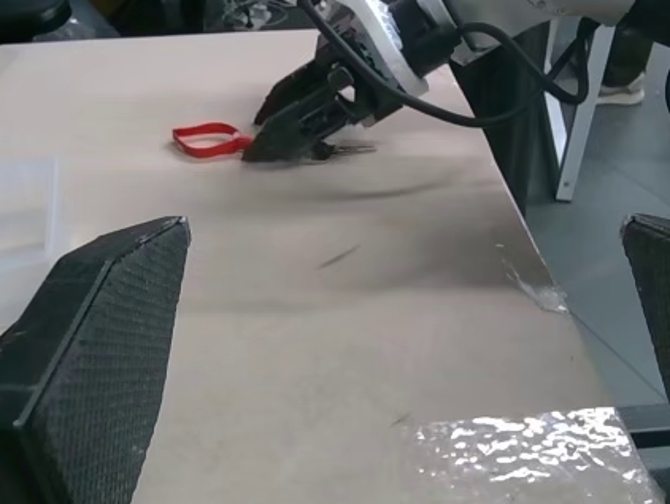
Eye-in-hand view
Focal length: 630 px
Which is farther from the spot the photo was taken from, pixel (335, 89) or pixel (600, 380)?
pixel (335, 89)
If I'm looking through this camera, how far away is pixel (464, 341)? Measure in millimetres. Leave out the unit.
299
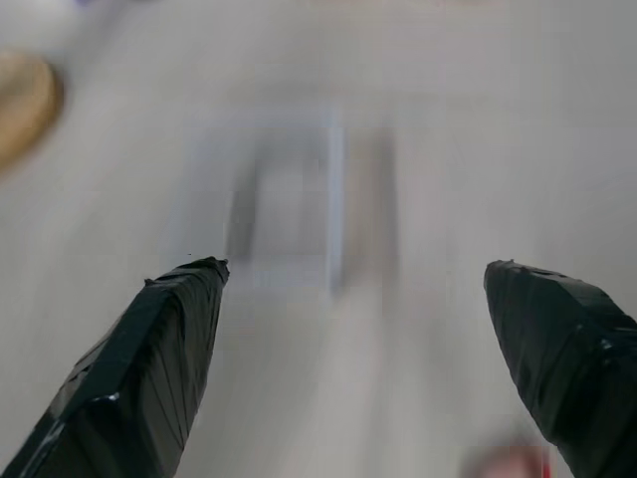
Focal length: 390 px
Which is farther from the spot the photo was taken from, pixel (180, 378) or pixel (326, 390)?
pixel (326, 390)
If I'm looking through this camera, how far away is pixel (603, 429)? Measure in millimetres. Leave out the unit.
62
